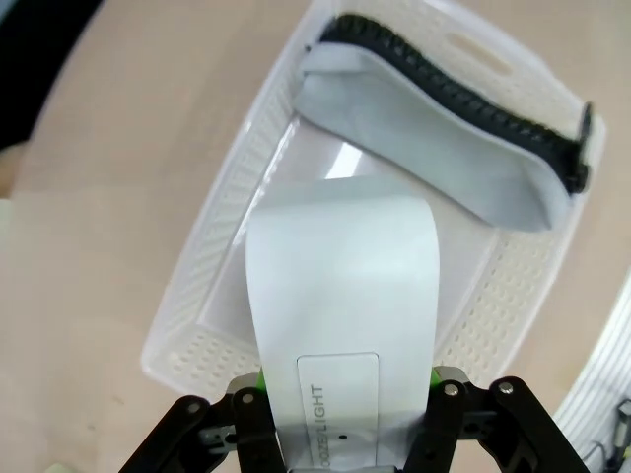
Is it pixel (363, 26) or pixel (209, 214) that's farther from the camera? Pixel (209, 214).
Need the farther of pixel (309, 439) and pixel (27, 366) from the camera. Pixel (27, 366).
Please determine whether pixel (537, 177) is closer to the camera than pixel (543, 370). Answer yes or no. Yes.
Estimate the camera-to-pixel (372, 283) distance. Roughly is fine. 83 millimetres.
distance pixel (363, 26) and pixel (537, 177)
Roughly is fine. 126 millimetres.
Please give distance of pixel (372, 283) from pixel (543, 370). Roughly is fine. 310 millimetres.
